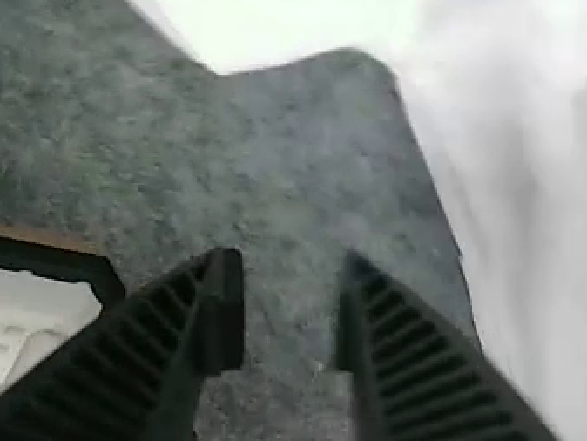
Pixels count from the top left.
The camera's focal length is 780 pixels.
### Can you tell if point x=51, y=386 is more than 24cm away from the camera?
No

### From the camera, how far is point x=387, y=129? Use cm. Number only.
18

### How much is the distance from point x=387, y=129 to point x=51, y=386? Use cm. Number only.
11

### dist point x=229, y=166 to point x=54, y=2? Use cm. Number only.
6

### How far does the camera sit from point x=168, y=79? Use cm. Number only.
18

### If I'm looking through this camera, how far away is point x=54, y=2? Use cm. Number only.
17

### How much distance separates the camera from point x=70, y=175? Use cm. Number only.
20

